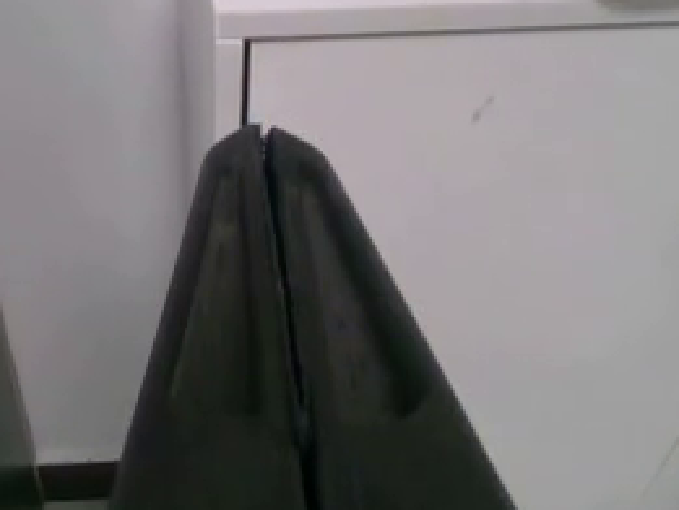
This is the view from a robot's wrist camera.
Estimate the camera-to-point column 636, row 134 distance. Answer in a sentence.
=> The distance between the lens and point column 636, row 134 is 0.328 metres.
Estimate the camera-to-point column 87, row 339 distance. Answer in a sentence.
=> The distance between the lens and point column 87, row 339 is 0.746 metres.
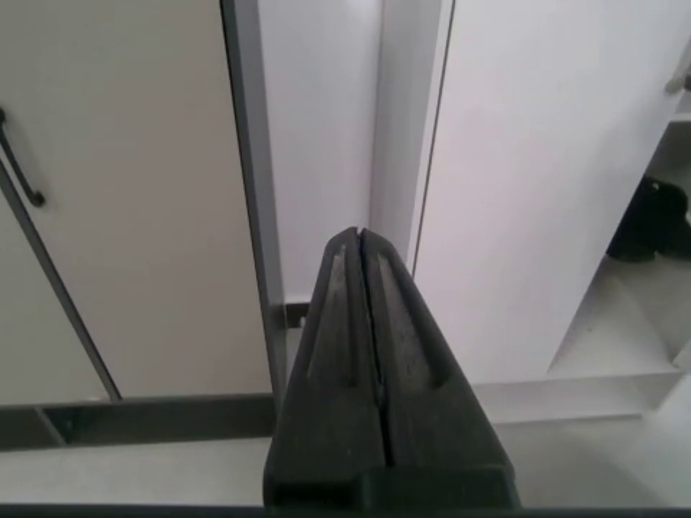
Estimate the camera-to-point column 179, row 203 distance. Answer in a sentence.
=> The distance between the lens and point column 179, row 203 is 0.478 metres.
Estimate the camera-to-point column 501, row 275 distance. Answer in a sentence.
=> The distance between the lens and point column 501, row 275 is 0.608 metres.
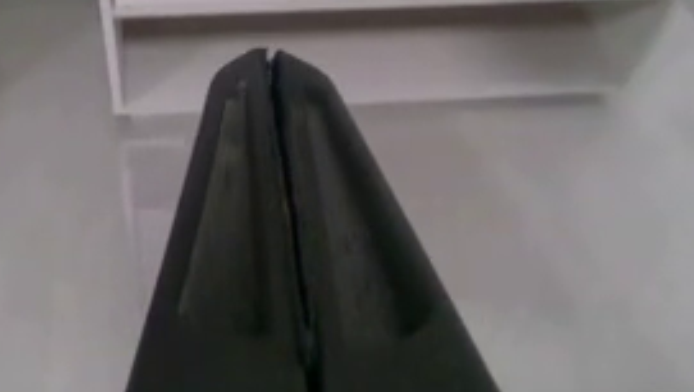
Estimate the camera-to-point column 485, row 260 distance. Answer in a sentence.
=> The distance between the lens and point column 485, row 260 is 0.733 metres.
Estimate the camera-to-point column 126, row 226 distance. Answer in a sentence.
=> The distance between the lens and point column 126, row 226 is 0.697 metres.
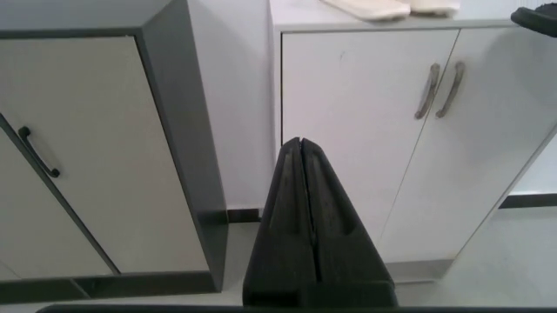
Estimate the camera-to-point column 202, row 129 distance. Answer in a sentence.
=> The distance between the lens and point column 202, row 129 is 0.663 metres.
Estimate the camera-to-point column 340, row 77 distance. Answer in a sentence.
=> The distance between the lens and point column 340, row 77 is 0.411 metres.
